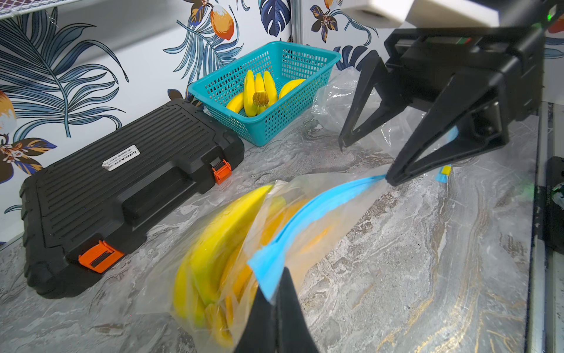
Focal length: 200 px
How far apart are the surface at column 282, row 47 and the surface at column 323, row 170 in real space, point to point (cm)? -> It comes to 44.4 centimeters.
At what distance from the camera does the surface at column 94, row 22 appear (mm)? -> Close to 380 millimeters.
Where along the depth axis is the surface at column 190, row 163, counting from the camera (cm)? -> Roughly 36.5 centimeters from the viewpoint.
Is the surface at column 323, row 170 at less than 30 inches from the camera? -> yes
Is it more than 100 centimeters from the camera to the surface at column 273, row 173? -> no
